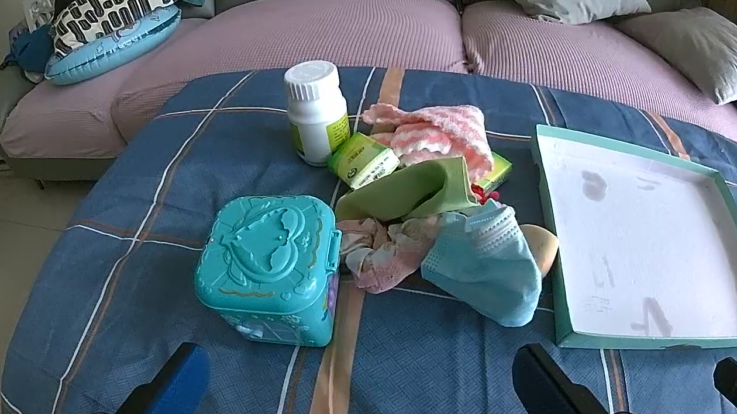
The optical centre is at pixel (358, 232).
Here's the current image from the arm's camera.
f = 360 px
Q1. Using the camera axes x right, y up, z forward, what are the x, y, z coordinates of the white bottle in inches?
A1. -1.4, 4.5, 12.7

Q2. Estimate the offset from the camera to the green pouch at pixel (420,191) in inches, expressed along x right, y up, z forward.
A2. 1.6, 1.4, 9.4

